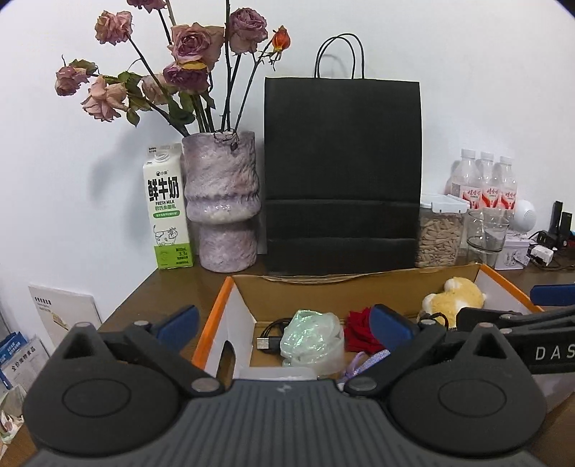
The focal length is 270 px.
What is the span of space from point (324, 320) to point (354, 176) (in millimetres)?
251

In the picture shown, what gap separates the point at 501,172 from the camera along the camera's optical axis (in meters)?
0.452

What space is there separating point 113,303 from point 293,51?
801 mm

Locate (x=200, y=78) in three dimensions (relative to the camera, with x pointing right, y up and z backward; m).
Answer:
(-0.113, 0.217, -0.298)

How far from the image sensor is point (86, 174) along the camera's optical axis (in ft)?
1.777

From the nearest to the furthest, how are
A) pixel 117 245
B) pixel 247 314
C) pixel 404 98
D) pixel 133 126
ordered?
pixel 247 314
pixel 404 98
pixel 133 126
pixel 117 245

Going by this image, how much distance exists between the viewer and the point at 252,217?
448 mm

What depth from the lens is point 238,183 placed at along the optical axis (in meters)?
0.417

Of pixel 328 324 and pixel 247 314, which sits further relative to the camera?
pixel 247 314

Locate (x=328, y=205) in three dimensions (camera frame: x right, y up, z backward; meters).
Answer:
(0.069, 0.055, -0.421)

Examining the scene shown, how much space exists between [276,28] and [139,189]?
0.465 metres

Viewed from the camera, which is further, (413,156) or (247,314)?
(413,156)

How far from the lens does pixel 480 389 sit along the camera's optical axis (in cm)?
4.5

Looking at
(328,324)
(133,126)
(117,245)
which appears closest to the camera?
(328,324)

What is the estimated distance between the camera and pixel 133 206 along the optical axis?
0.563 meters

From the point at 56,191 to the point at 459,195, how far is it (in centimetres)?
102.7

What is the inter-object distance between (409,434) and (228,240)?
1.416 feet

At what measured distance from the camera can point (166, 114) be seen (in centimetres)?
37.1

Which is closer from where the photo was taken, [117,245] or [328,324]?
[328,324]

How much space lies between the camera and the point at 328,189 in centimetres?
41.5

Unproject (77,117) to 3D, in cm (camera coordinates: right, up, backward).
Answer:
(-54.5, 32.4, -49.2)

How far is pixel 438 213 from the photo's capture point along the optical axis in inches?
16.25

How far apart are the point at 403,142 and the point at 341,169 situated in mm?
110
